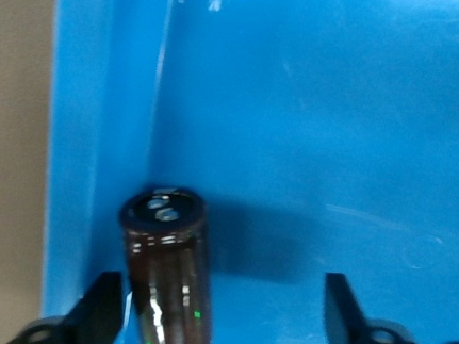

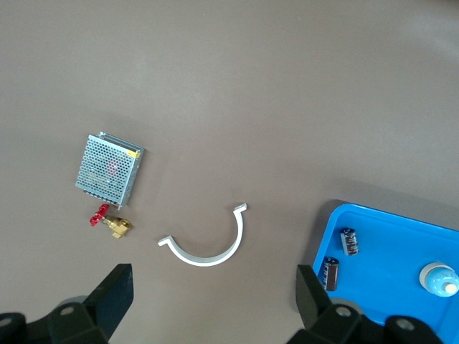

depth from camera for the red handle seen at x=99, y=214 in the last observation Roughly 56.4 cm from the viewpoint.
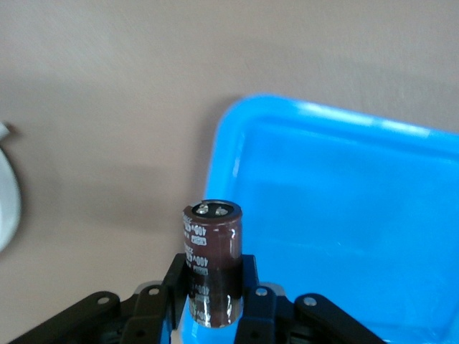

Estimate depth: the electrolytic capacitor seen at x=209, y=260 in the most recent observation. Depth: 13.4 cm.
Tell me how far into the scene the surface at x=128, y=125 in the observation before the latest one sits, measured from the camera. About 56.0 cm from the camera.
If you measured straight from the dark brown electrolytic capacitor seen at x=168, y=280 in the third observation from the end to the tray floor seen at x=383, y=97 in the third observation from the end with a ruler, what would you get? It's about 9.5 cm.
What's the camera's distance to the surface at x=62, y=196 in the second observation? I'd estimate 59.5 cm.
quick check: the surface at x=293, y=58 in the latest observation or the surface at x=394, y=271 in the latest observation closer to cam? The surface at x=293, y=58 in the latest observation, by the look of it.
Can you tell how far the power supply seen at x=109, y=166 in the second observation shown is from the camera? Somewhere near 53.9 cm.
